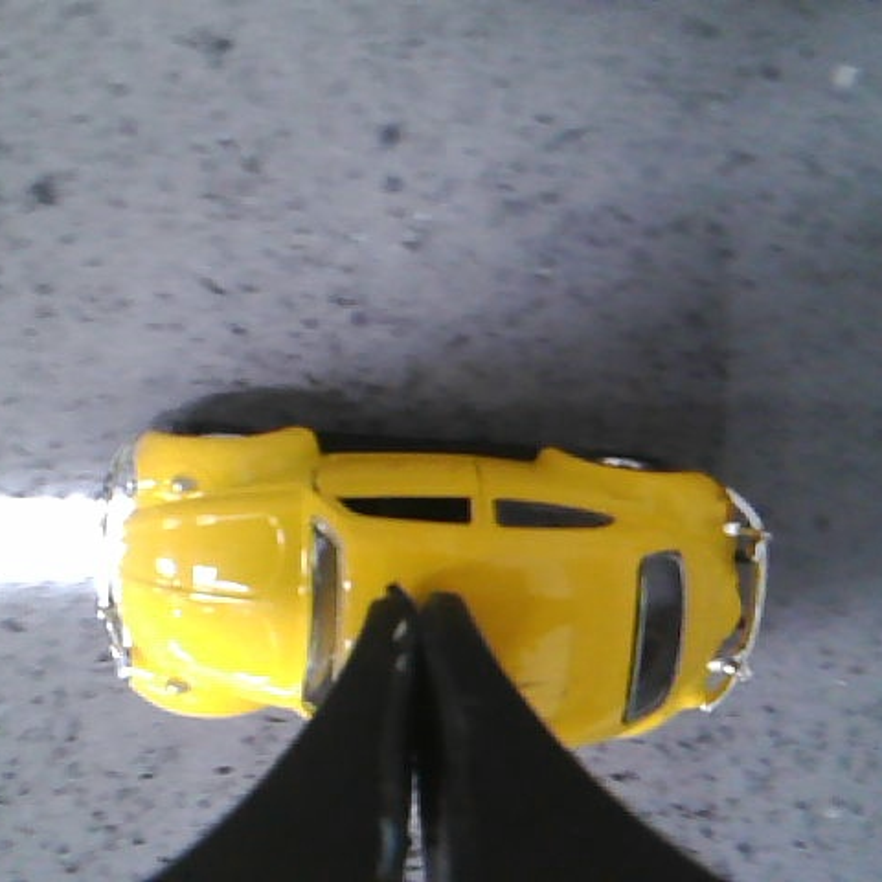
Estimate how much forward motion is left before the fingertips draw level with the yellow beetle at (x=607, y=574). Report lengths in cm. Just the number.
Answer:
1.6
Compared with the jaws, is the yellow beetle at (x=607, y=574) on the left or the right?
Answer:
right
